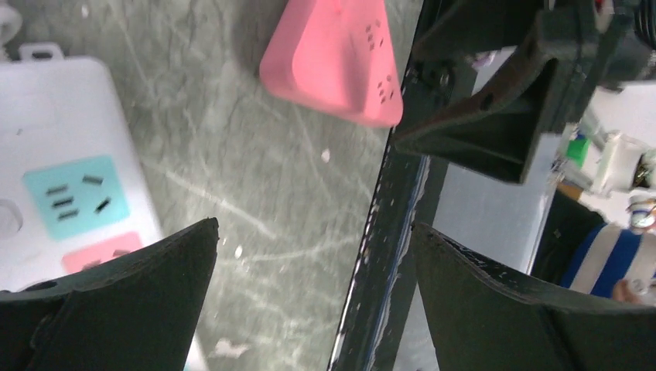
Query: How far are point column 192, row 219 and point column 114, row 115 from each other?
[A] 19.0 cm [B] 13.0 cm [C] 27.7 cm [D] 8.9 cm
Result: [D] 8.9 cm
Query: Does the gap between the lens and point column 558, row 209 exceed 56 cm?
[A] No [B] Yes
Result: [B] Yes
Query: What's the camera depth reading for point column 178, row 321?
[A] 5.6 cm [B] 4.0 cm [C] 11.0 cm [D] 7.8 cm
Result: [C] 11.0 cm
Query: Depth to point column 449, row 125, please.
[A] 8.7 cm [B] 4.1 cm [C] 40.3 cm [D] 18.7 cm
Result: [D] 18.7 cm
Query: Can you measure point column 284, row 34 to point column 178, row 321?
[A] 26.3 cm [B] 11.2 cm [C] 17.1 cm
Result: [C] 17.1 cm
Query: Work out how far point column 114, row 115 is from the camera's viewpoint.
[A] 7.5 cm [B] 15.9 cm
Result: [B] 15.9 cm
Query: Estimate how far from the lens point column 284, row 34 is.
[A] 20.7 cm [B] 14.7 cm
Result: [A] 20.7 cm
